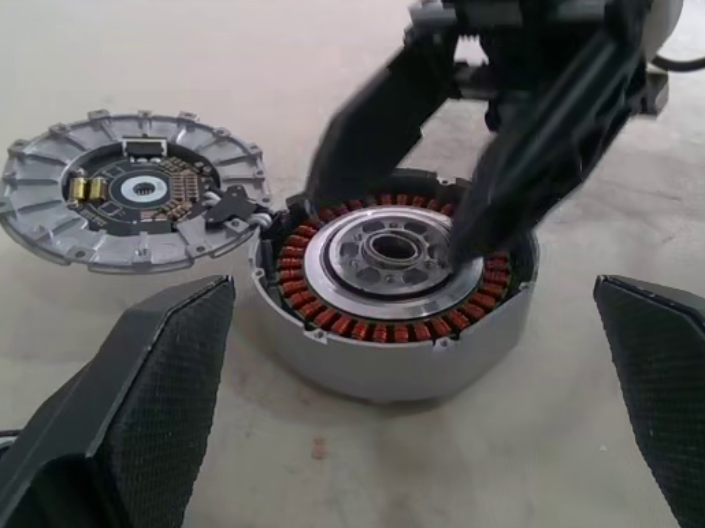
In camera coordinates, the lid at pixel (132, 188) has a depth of 7.2 in.
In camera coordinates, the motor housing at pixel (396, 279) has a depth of 6.7 in.
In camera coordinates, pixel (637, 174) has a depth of 10.2 in.
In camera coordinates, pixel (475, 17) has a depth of 5.9 in.
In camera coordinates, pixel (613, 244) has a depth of 8.6 in.
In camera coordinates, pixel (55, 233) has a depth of 6.4 in.
